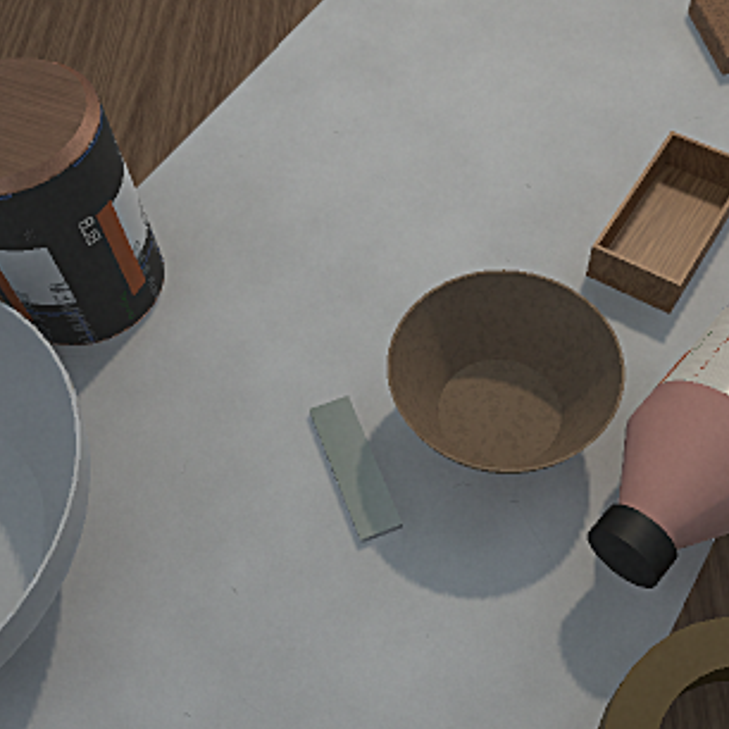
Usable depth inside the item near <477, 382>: 1.5 inches
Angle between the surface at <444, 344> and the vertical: 29 degrees
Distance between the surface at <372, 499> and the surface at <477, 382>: 2.8 inches
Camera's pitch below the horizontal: 58 degrees
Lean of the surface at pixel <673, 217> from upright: 90 degrees
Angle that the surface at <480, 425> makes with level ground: 0 degrees
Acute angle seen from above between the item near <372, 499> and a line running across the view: 70 degrees
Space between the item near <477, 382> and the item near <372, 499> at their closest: 1.0 inches
